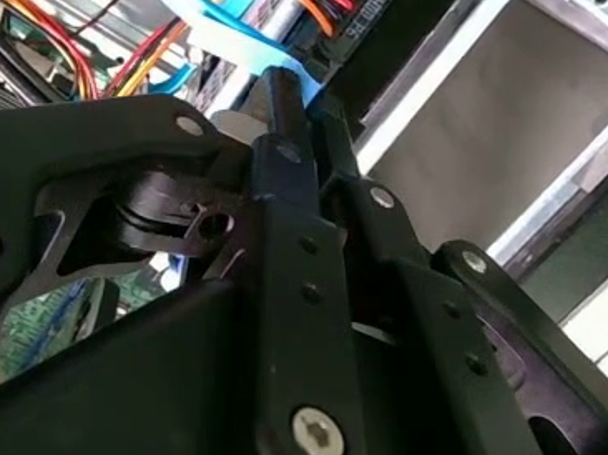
Input: Point (421, 359) — depth?
A: 3.5 inches
B: 2.1 inches
Output: A: 3.5 inches
Input: Point (203, 322) — depth?
A: 7.4 inches
B: 3.2 inches
C: 4.9 inches
Output: B: 3.2 inches
Input: Point (284, 141) — depth?
A: 2.8 inches
B: 4.8 inches
Output: B: 4.8 inches
Input: Point (127, 105) — depth?
A: 7.9 inches
B: 2.2 inches
C: 4.2 inches
D: 1.1 inches
Output: C: 4.2 inches
Input: Point (502, 396) — depth?
A: 3.3 inches
B: 1.7 inches
C: 2.4 inches
D: 4.7 inches
Output: A: 3.3 inches
Input: Point (173, 414) — depth?
A: 1.3 inches
B: 2.7 inches
Output: B: 2.7 inches
